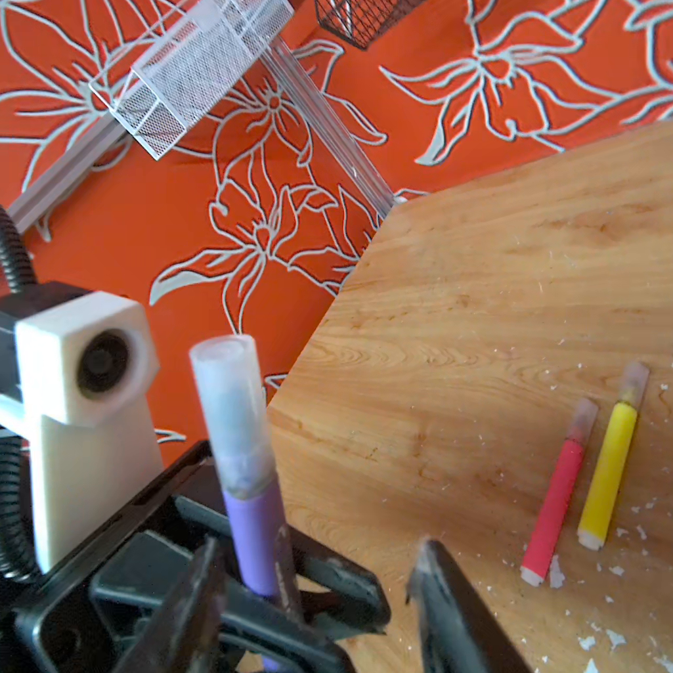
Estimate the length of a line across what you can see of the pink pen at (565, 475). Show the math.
Actual span ≈ 13.6 cm
Edges: (529, 584), (590, 400)
Span in pixels = √((590 − 529)² + (584 − 400)²) = 194 px
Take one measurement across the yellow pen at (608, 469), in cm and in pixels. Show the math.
Actual span ≈ 13.6 cm
Edges: (587, 547), (639, 362)
Span in pixels = √((639 − 587)² + (547 − 362)²) = 192 px
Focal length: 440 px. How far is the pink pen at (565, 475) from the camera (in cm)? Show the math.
Depth = focal length × actual span / span in pixels = 440 × 13.6 / 194 = 30.8 cm
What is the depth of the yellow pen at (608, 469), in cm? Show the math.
Depth = focal length × actual span / span in pixels = 440 × 13.6 / 192 = 31.2 cm
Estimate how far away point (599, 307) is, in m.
0.404
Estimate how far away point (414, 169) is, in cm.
81.1
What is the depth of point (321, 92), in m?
0.803
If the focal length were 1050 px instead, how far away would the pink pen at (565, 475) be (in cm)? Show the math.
Depth = focal length × actual span / span in pixels = 1050 × 13.6 / 194 = 73.6 cm
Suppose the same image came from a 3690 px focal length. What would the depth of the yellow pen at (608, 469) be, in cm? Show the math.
Depth = focal length × actual span / span in pixels = 3690 × 13.6 / 192 = 261.4 cm
